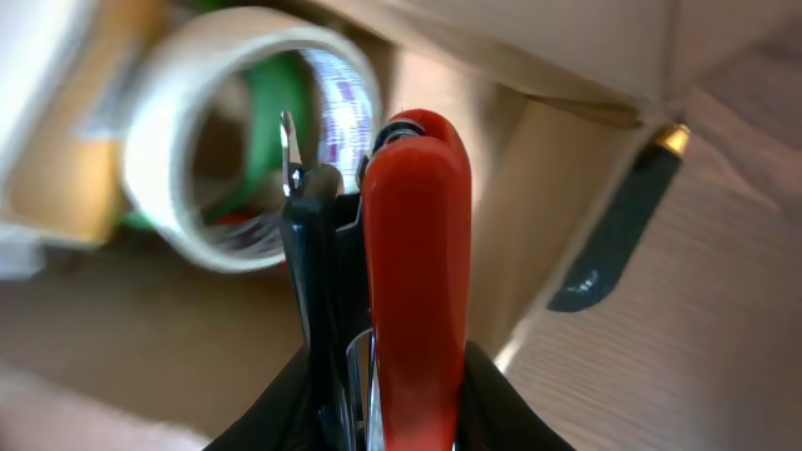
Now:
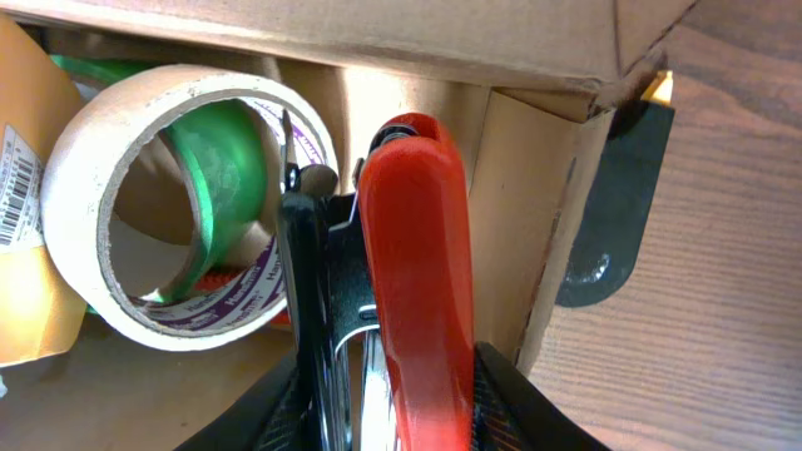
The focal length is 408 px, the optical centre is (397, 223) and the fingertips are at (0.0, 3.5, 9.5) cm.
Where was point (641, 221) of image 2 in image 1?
[629, 249]
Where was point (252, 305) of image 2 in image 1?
[275, 242]
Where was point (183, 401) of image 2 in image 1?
[193, 324]
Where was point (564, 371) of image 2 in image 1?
[530, 369]
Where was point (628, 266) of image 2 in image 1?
[609, 285]
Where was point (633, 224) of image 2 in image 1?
[622, 250]
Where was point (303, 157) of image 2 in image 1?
[351, 118]
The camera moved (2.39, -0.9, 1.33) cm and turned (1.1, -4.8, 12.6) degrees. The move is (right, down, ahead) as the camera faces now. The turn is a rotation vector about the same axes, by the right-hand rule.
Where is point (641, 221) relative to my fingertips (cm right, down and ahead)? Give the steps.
Same point in image 1: (629, 249)
Lens distortion: small
With the camera's turn undone = (629, 249) rotated by (-1.1, 4.8, -12.6) degrees = (677, 200)
Shift in x = 677 − 641 = 36 px
Pixels from centre = 677 − 397 = 280 px
Depth = (focal length × move right − pixels from centre × move ahead) / shift = (408 × 2.39 − 280 × 1.33) / 36 = (975.12 − 372.4) / 36 = 602.72 / 36 = 16.7 cm
Right of the camera ≈ 10.1 cm
Down from the camera ≈ -0.1 cm
From the fingertips = (right, down, depth) − fingertips = (10.1, -0.1, 16.7) − (0.0, 3.5, 9.5) = (10.1, -3.6, 7.2) cm
Between the fingers? no
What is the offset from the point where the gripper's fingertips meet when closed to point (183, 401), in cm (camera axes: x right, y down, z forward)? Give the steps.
Same point in image 1: (193, 324)
Lens distortion: small
With the camera's turn undone = (193, 324) rotated by (-1.1, 4.8, -12.6) degrees = (259, 366)
Shift in x = 259 − 183 = 76 px
Pixels from centre = 259 − 397 = -138 px
Depth = (focal length × move right − pixels from centre × move ahead) / shift = (408 × 2.39 − (-138) × 1.33) / 76 = (975.12 − (-183.54)) / 76 = 1158.66 / 76 = 15.2 cm
Right of the camera = (x − centre x) × depth / focal length = (183 − 397) × 15.2 / 408 = -8.0 cm
Down from the camera = (y − centre y) × depth / focal length = (401 − 223) × 15.2 / 408 = 6.6 cm
From the fingertips = (right, down, depth) − fingertips = (-8.0, 6.6, 15.2) − (0.0, 3.5, 9.5) = (-8.0, 3.1, 5.7) cm
Between the fingers? no
